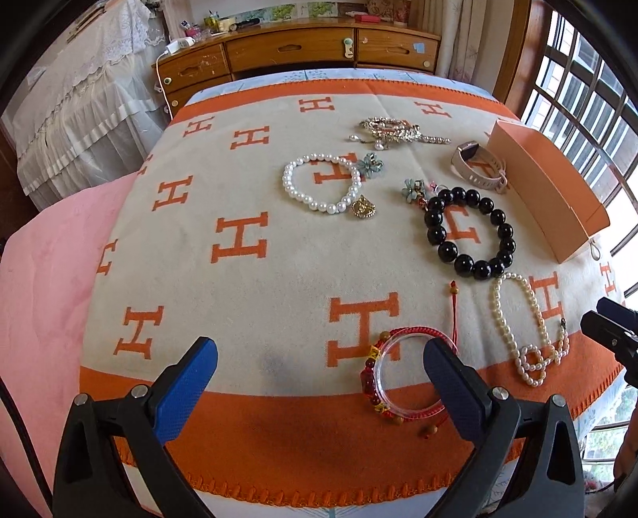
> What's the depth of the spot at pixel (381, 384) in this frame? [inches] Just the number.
5.2
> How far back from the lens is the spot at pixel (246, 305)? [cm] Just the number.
16.0
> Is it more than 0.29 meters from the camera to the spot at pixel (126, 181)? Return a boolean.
true
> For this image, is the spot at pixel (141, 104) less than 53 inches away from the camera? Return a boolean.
true
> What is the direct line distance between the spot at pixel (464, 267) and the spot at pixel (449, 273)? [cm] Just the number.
1.3
